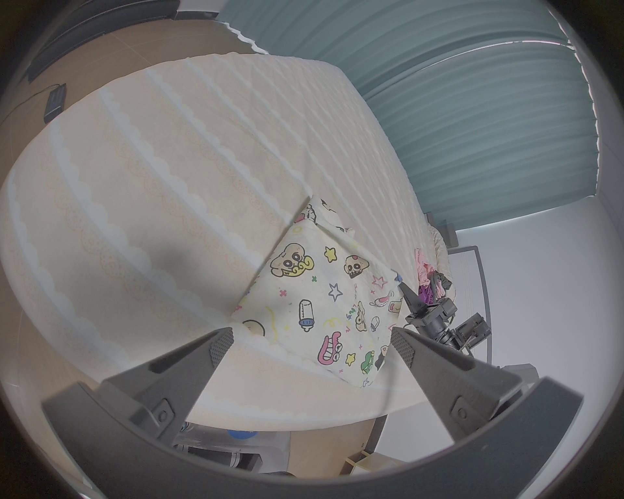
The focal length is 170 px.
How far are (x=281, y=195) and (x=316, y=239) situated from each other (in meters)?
0.09

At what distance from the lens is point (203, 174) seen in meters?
0.16

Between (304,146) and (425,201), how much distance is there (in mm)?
1836

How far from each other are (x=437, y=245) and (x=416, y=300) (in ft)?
4.56

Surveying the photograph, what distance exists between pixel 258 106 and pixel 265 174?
14.9 centimetres

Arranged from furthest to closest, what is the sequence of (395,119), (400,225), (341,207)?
(395,119) → (400,225) → (341,207)

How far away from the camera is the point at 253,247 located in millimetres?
188

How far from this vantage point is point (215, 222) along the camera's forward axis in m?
0.16

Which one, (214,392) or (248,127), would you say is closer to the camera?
(214,392)

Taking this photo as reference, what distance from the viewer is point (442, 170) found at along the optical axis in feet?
4.07

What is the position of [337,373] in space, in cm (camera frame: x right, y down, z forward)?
(3.7, 18.2, 21.2)

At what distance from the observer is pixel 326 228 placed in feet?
0.73

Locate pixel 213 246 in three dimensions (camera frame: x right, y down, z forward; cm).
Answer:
(-9.9, -0.3, 15.5)

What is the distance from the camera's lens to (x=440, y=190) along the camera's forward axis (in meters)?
1.41

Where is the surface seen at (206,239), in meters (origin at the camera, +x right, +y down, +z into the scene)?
(-0.105, -0.010, 0.151)

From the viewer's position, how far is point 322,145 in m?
0.34

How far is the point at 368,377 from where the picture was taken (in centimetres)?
24.5

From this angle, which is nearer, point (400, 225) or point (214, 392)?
point (214, 392)

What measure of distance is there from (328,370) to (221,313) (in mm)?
186

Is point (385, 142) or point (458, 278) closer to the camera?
point (385, 142)

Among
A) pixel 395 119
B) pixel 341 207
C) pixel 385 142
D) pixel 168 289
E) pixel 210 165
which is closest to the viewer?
pixel 168 289

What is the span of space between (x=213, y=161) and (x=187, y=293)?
0.15 metres

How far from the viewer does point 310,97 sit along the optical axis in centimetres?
36.2
